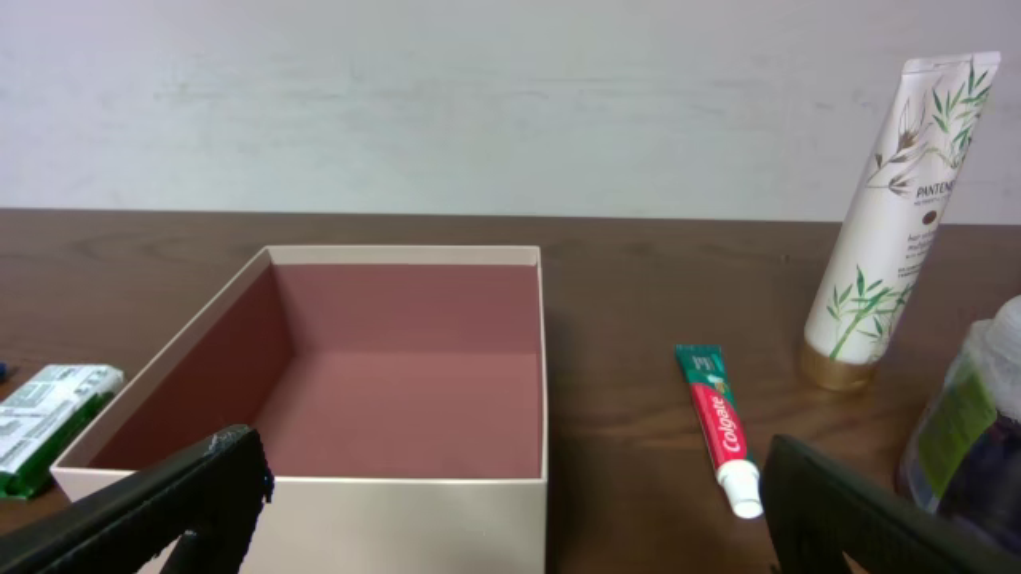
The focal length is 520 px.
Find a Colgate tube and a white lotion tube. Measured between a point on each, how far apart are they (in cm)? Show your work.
Colgate tube: pixel (717, 429), depth ≈ 30.2 cm
White lotion tube: pixel (886, 209), depth ≈ 28.9 cm
Gap across the image ≈ 15.6 cm
Depth gap = 30.2 − 28.9 = 1.3 cm
Total distance = √(gap across the image² + depth gap²) = √(15.6² + 1.3²) = 15.7 cm
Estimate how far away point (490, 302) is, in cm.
35.8
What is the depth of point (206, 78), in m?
0.56
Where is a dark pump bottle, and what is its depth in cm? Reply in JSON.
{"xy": [965, 421], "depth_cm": 23.2}
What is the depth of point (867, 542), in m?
0.07
